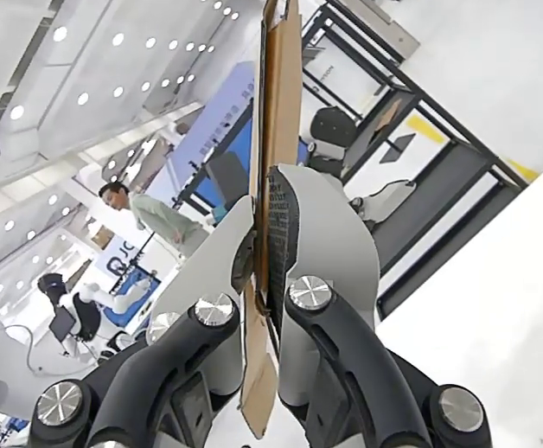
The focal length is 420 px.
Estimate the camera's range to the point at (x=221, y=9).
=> Somewhere near 6.31 m.
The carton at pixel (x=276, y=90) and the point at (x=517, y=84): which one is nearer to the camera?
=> The carton at pixel (x=276, y=90), by the look of it.
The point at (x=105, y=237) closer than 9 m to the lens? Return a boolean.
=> true
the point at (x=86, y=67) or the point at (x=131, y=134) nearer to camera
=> The point at (x=86, y=67) is the nearer one.
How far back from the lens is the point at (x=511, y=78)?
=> Depth: 2.34 m.
